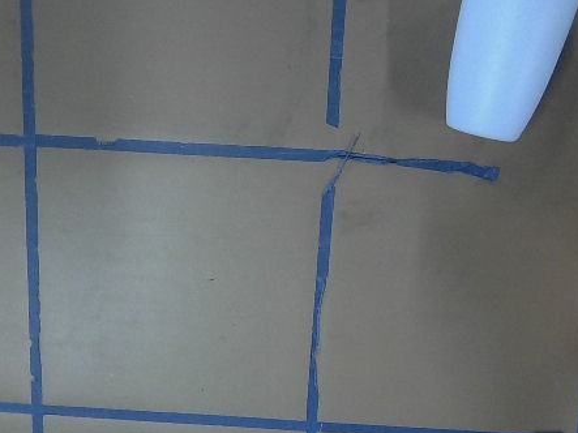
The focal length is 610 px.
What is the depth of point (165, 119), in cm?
48.4
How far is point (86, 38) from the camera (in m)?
0.474
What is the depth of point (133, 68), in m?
0.478
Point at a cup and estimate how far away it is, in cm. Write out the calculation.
Location: (517, 16)
Endpoints: (454, 43), (553, 67)
Size in pixels = √((553 − 454)² + (67 − 43)²) = 102 px
Physical size ≈ 6.9 cm
Distance from the camera = focal length × physical size ÷ size in pixels = 610 × 6.9 ÷ 102 = 41.3 cm
